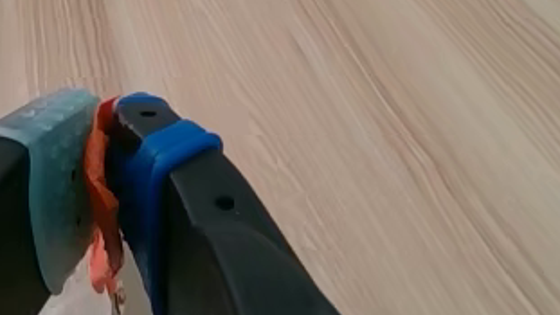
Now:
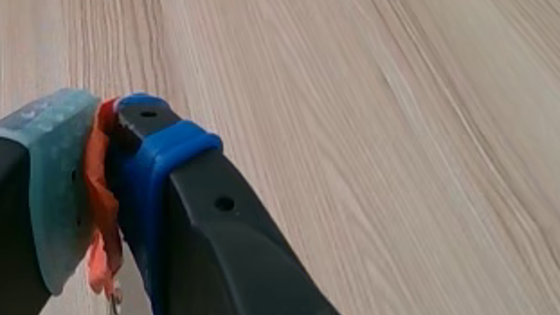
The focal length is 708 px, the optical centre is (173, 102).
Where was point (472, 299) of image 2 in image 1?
[374, 220]
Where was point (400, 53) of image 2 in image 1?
[313, 27]
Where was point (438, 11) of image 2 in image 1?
out of view
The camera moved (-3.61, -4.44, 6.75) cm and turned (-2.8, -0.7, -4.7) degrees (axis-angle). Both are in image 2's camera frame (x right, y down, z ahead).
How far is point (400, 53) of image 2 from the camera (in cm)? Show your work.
Same point in image 1: (313, 27)
Lens distortion: small
Corrected for the turn = (313, 27) rotated by (2.8, 0.7, 4.7) degrees = (330, 4)
Shift in x = 330 − 400 = -70 px
Pixels from centre = 330 − 173 = 157 px
Depth = (focal length × move right − pixels from centre × move ahead) ÷ shift = (708 × (-3.61) − 157 × 6.75) ÷ (-70) = (-2555.88 − 1059.75) ÷ (-70) = -3615.63 ÷ (-70) = 51.7 cm
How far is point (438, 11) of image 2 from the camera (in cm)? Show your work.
Same point in image 1: out of view, so can't triangulate
Depth ≈ 53.8 cm
